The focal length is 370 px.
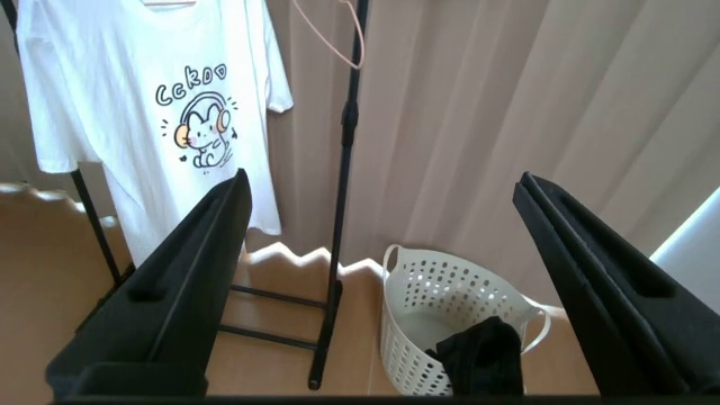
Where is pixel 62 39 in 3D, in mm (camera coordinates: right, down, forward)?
(-435, -241, 529)

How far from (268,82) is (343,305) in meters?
0.837

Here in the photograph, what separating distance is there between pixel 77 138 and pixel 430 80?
772mm

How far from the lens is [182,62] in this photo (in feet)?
2.369

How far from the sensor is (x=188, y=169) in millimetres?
840

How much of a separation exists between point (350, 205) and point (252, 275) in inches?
19.57

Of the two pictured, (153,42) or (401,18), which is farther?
(401,18)

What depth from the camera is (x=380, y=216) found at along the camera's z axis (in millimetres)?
1311

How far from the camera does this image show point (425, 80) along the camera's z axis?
0.953 meters

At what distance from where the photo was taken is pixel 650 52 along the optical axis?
32.12 inches

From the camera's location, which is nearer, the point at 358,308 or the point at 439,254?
the point at 439,254

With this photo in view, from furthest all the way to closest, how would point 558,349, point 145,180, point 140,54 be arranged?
point 558,349
point 145,180
point 140,54

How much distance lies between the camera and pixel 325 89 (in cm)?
102.1

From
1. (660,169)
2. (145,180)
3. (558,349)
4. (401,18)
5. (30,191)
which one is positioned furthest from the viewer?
(30,191)

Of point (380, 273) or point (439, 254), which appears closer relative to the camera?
point (439, 254)

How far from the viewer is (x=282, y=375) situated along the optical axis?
1.136 meters

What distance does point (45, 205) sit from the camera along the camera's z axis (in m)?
1.568

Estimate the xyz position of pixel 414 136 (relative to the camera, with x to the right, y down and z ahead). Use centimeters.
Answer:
(16.1, -19.5, 106.3)

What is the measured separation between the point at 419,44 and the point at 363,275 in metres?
0.912

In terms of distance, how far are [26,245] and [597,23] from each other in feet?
6.495

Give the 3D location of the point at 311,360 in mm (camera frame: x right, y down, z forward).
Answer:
(-155, 507, 1183)

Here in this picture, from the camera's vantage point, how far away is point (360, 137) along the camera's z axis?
1.071 meters

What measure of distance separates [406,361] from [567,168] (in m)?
0.708
